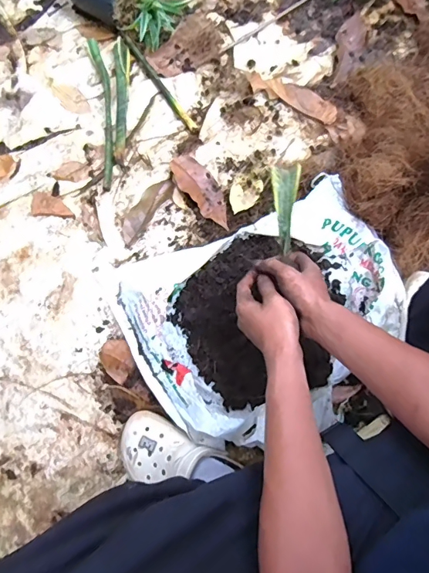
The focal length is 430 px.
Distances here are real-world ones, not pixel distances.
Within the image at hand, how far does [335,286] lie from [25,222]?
0.54m

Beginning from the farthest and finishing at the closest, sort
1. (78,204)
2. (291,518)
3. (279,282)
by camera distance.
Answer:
(78,204), (279,282), (291,518)

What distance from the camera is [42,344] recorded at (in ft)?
2.31

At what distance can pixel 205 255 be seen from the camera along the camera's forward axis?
72.6 centimetres

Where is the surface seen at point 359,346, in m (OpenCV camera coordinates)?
(0.156, 0.064, 0.461)

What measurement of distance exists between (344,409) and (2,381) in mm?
546

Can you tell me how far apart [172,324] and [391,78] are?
57.4 centimetres

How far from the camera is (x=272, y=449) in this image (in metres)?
0.42

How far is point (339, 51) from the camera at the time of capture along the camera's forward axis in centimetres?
83.2

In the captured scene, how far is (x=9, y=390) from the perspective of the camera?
0.69 metres

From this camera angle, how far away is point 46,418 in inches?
27.16

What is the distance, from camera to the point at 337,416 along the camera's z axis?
0.65 meters

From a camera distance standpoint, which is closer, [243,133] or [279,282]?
[279,282]

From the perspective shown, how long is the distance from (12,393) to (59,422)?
0.09 m

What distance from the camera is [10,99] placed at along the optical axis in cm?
79.0

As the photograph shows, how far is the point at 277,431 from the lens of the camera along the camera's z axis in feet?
1.41

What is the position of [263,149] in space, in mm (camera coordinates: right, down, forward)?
(88, -246, 773)

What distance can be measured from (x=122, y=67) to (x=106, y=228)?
318 millimetres

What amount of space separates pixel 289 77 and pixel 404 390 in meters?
0.65

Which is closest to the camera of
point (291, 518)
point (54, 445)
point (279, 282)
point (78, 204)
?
point (291, 518)

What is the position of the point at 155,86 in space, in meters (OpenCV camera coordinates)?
(-0.111, -0.378, 0.811)

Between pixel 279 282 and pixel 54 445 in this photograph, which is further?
pixel 54 445

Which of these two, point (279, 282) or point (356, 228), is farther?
point (356, 228)
